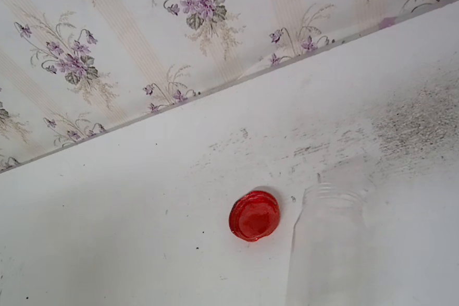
How wide must the gripper open to fit around the red lid at pixel <256, 213>, in mm?
The width across the red lid at pixel <256, 213> works out to 65 millimetres.
Need the closer of the jar at pixel <325, 304> and the red lid at pixel <256, 213> to the camera.
Of the red lid at pixel <256, 213> and the jar at pixel <325, 304>, the one nearer the lens is the jar.
